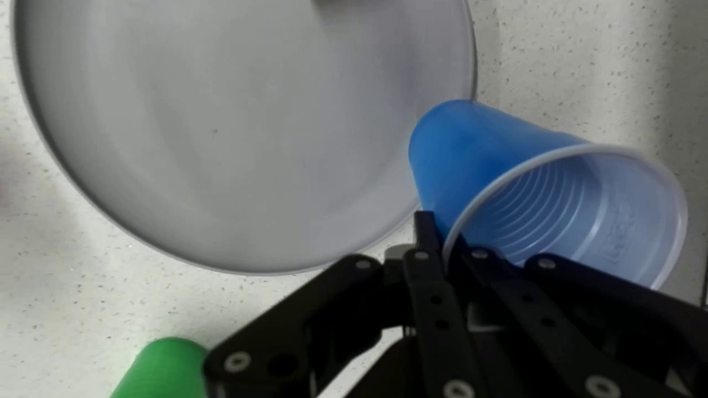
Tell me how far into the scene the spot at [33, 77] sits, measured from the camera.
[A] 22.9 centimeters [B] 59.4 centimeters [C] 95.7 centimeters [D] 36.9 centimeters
[A] 22.9 centimeters
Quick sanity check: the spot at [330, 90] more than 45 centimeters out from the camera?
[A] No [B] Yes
[A] No
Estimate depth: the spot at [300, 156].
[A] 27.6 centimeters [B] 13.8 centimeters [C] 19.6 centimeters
[A] 27.6 centimeters
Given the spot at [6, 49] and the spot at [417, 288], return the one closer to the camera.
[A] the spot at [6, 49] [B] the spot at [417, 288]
[B] the spot at [417, 288]
